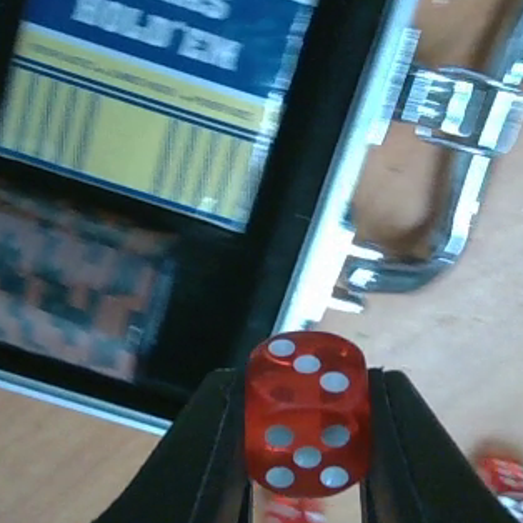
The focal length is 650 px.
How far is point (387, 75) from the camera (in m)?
0.149
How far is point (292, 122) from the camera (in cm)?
15.9
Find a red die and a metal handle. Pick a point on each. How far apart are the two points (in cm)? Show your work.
Red die: at (305, 378), depth ≈ 8.7 cm
Metal handle: at (468, 112), depth ≈ 16.6 cm
Difference across the image ≈ 6.0 cm
Depth difference = 16.6 − 8.7 = 7.9 cm
Distance = √(difference across the image² + depth difference²) = √(6.0² + 7.9²) = 9.9 cm
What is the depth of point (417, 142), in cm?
18.5
